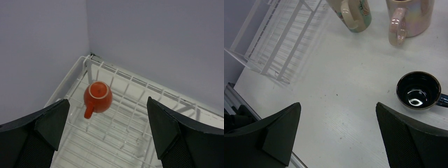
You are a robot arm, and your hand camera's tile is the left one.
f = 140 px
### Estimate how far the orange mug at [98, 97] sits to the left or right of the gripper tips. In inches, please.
Left: 0.8 in.

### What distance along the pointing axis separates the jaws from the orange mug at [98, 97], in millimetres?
~74 mm.

